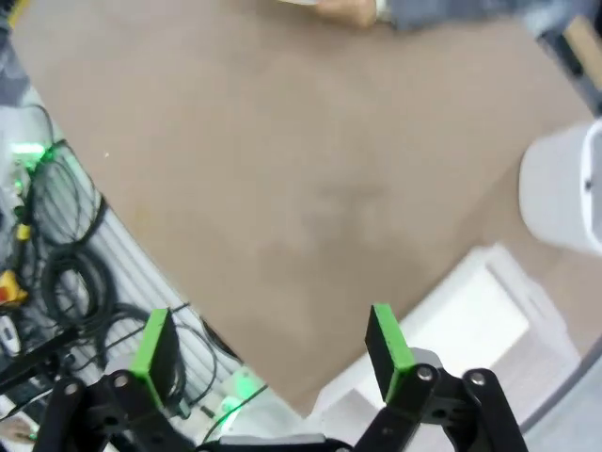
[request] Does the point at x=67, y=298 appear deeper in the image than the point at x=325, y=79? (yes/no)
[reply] Yes.
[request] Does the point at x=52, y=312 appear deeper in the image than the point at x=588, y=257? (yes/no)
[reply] Yes.
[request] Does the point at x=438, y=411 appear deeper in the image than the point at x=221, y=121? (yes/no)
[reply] No.
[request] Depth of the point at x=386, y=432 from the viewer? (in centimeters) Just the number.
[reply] 7
